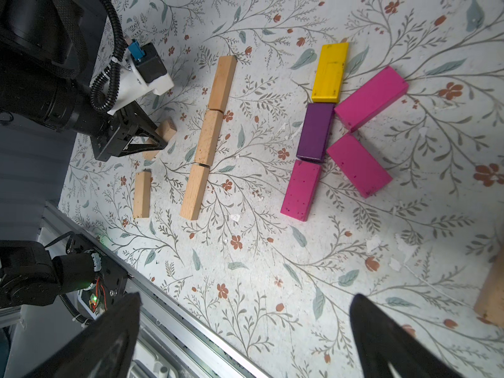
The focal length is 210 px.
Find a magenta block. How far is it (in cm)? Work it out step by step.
Location: (386, 85)
Opposite edges: (361, 86), (381, 111)
Size in the image = √((381 − 361)² + (111 − 86)²) = 32 px
True size ≈ 3.1 cm
Depth = focal length × true size ÷ size in the image = 210 × 3.1 ÷ 32 = 20.3 cm
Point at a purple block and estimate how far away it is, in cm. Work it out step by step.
Location: (319, 112)
Opposite edges: (309, 161), (321, 103)
Size in the image = √((321 − 309)² + (161 − 103)²) = 59 px
True size ≈ 6.2 cm
Depth = focal length × true size ÷ size in the image = 210 × 6.2 ÷ 59 = 22.1 cm
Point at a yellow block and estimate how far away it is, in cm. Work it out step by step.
Location: (332, 59)
Opposite edges: (317, 70), (343, 74)
Size in the image = √((343 − 317)² + (74 − 70)²) = 26 px
True size ≈ 2.8 cm
Depth = focal length × true size ÷ size in the image = 210 × 2.8 ÷ 26 = 22.6 cm
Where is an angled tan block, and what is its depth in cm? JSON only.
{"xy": [212, 120], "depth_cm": 31.0}
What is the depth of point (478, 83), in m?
0.186
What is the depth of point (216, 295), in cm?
28.7
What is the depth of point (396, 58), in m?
0.218
